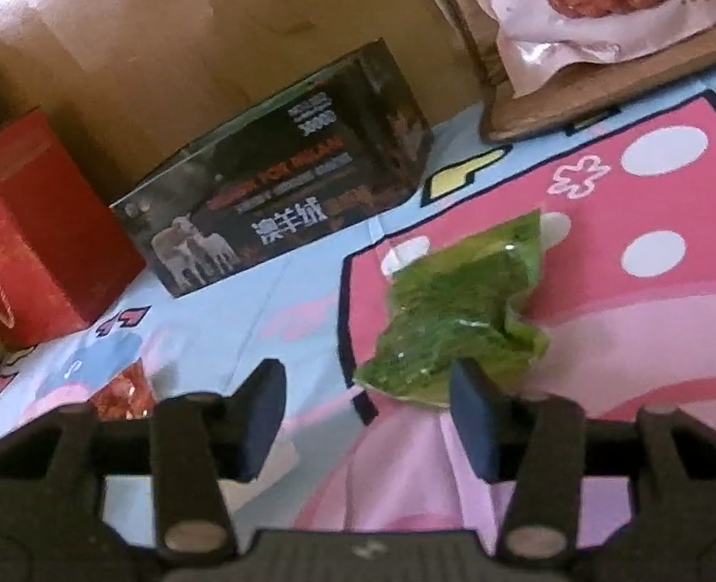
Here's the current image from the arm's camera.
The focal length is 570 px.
**How far does the spot at <389, 516> lie from the point of view of this shot? I need it in centimeters. Roughly is fine.**
15 centimeters

**Depth ordering question: the spot at <227, 170> in front of the spot at <295, 435> relative to the camera? True or false?**
false

**how far away is the spot at <380, 39> from the camera in this shot
I need it in centimeters. Roughly is fine.**
38 centimeters

**Please report how much more distance separates the camera from the spot at <59, 248> than from the spot at <528, 408>. I need it in centimeters. Roughly is fine.**
38 centimeters

